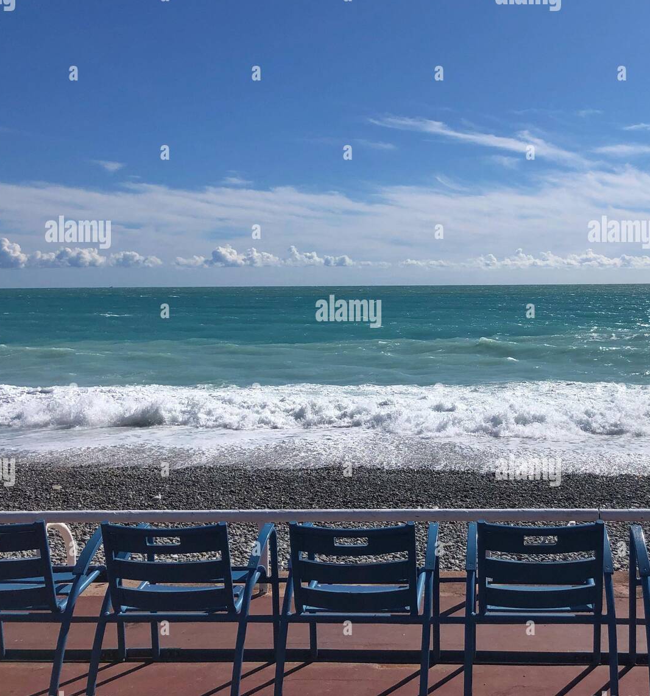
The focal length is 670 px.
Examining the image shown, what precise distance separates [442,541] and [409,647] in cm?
357

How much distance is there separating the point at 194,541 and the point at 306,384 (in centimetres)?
2012

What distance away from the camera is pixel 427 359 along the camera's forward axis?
28965 millimetres

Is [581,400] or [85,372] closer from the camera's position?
[581,400]

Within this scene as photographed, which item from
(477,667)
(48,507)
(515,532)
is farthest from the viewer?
(48,507)

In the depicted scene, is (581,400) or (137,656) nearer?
(137,656)

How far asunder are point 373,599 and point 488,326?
40640 mm

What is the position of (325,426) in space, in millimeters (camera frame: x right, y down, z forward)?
(5, 1853, 15790)

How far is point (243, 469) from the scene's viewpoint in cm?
1154

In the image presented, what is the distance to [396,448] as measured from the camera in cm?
1331

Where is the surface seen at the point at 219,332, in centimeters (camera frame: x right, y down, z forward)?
(-631, -93, 4030)

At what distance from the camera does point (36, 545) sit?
3.22 meters

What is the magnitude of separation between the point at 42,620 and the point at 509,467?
917 centimetres

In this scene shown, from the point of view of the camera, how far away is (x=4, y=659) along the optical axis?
12.1 ft

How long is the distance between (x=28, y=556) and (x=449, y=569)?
4.52 meters

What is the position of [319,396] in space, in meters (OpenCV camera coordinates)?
(-0.16, 1.44, 19.99)

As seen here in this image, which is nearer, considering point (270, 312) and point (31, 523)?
point (31, 523)

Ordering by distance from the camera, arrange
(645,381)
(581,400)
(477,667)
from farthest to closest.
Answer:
(645,381), (581,400), (477,667)

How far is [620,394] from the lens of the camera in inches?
784

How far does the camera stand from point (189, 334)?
39417 mm

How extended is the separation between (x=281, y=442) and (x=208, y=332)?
27112 millimetres

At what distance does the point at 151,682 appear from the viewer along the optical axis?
11.3 ft

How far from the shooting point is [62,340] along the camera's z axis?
37.7 meters
